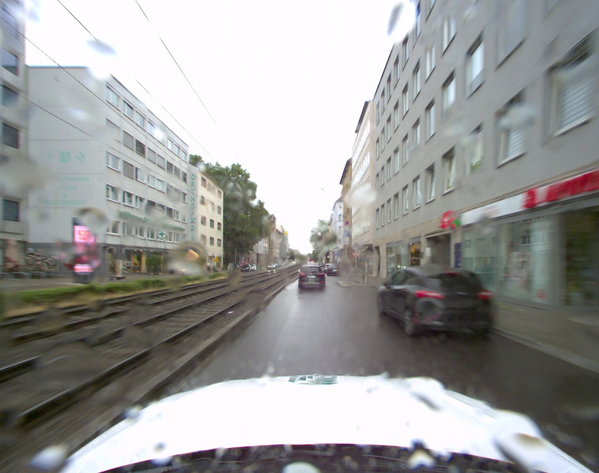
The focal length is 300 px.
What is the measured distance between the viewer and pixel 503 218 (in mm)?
9460

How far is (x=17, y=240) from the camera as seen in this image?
28174 mm

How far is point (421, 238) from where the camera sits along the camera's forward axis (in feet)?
54.8

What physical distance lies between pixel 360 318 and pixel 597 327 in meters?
5.02

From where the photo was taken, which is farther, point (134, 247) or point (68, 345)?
point (134, 247)

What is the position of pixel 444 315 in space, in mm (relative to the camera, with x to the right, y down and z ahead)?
(2796, 1500, 5480)

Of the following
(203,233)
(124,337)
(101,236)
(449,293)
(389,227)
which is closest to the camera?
(449,293)

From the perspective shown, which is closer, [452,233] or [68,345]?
[68,345]

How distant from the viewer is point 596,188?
6.18 meters

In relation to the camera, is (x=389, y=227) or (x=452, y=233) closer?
(x=452, y=233)

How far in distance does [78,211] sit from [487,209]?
33.4 m

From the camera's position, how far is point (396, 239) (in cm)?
2169

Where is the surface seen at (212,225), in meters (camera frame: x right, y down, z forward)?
(-16.16, -1.86, 56.21)

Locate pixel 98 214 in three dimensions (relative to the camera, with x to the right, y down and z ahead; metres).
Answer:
(-18.98, -1.92, 29.07)

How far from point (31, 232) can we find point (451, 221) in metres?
36.1

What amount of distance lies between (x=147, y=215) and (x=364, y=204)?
1021 inches

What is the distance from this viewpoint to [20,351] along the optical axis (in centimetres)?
557

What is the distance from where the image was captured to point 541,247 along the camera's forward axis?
7975mm

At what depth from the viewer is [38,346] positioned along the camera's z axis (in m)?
5.88

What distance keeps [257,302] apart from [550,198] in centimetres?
942

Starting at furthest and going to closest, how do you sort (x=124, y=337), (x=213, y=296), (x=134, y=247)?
(x=134, y=247), (x=213, y=296), (x=124, y=337)

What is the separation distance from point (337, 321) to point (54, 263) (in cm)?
3228

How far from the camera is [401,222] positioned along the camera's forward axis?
67.2 ft
